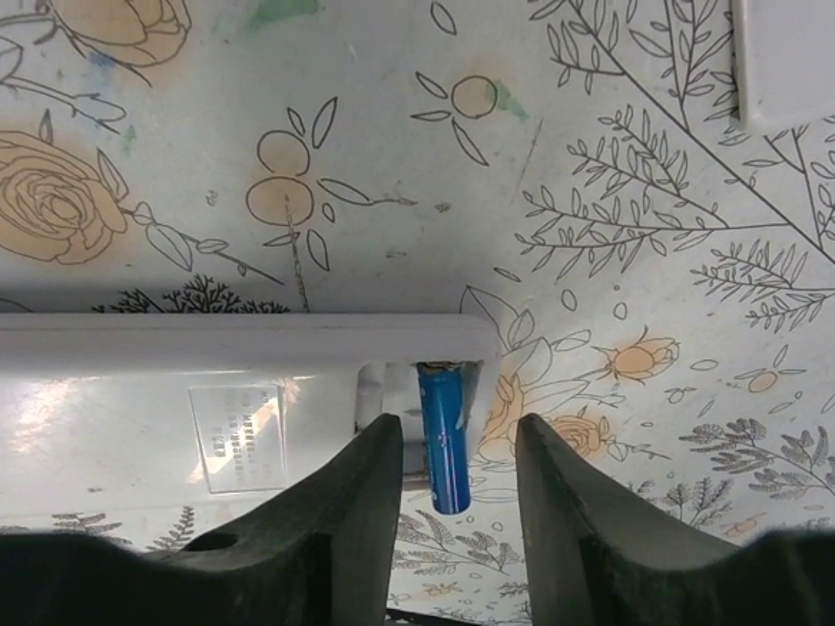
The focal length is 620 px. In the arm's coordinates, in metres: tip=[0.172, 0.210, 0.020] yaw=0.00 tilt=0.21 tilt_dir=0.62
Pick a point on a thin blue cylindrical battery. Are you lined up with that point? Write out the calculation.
Thin blue cylindrical battery: pixel (440, 378)
Where the gripper would land: (457, 427)
Offset right in the picture ≈ -0.003 m
Offset up in the picture ≈ 0.014 m
Picture right, in the arm's axes = (cos(yaw), sin(yaw)) = (cos(0.00), sin(0.00)) = (1.000, 0.000)
Picture up, in the arm's axes = (-sin(yaw), cos(yaw)) = (0.000, 1.000)
Move = offset right · picture right + offset up · picture up = -0.003 · (1.000, 0.000) + 0.014 · (0.000, 1.000) = (-0.003, 0.014) m
New position = tip + move = (0.172, 0.210) + (-0.003, 0.014) = (0.169, 0.224) m
Distance to move = √((-0.003)² + 0.014²) = 0.014 m
Lined up (within 0.02 m)? 0.014 < 0.02, so yes
